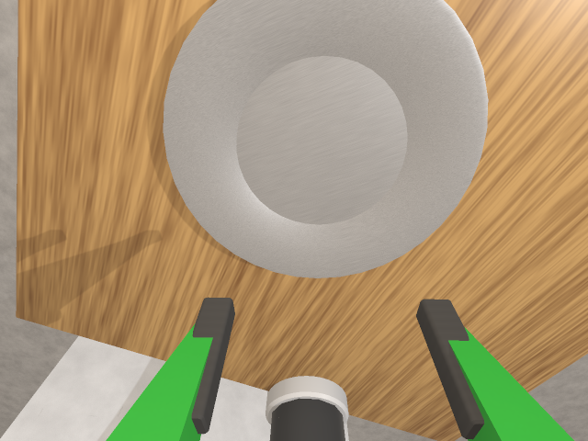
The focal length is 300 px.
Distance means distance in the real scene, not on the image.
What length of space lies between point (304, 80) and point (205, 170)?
8.2 centimetres

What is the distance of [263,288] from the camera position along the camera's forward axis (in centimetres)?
26.1

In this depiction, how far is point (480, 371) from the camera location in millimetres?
68

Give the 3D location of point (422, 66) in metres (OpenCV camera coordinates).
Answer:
(0.069, -0.083, 0.164)

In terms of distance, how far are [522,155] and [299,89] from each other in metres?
0.15

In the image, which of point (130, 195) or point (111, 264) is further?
point (111, 264)

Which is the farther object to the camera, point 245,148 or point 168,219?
point 168,219

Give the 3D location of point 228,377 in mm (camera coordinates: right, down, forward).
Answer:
(-70, 168, 326)

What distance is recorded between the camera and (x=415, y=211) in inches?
8.17

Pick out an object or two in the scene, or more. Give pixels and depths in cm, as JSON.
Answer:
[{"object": "plate", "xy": [324, 129], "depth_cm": 18.9}]

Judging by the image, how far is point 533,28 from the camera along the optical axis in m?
0.16

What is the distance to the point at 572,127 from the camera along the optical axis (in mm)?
189

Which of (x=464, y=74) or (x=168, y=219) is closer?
(x=464, y=74)

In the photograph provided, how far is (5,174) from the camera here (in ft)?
3.31

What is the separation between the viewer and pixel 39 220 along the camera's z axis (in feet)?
0.76

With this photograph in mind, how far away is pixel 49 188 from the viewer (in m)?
0.22

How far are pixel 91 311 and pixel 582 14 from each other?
1.336ft
